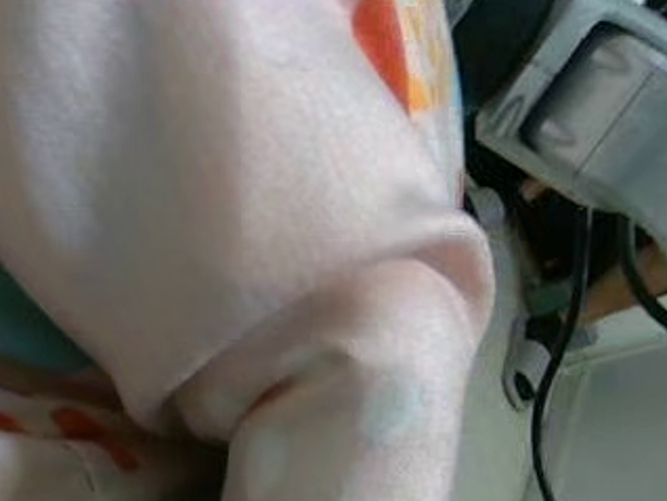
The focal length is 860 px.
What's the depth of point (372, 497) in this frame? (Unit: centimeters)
6.3 cm
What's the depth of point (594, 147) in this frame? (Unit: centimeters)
27.7 cm
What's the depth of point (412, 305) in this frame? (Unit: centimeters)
6.8 cm
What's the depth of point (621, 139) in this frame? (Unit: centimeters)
26.6 cm
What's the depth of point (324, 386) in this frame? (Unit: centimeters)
6.6 cm
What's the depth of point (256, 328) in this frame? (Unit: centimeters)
6.9 cm
